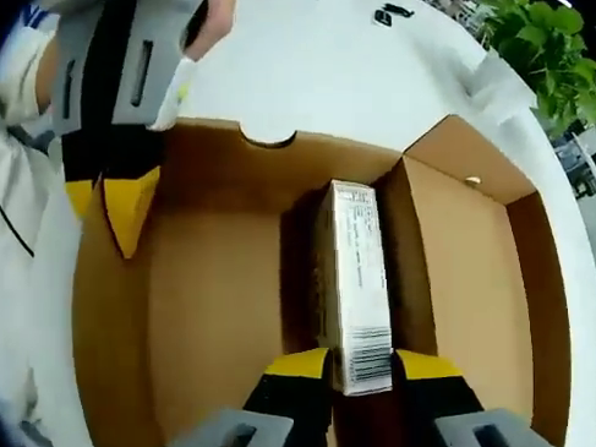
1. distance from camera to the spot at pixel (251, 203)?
183 mm
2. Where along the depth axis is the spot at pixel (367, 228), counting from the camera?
139 mm
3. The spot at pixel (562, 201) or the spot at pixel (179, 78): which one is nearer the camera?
the spot at pixel (179, 78)
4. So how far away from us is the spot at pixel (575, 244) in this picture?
381 mm
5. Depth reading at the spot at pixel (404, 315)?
116 mm
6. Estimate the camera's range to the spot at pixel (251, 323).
166 mm
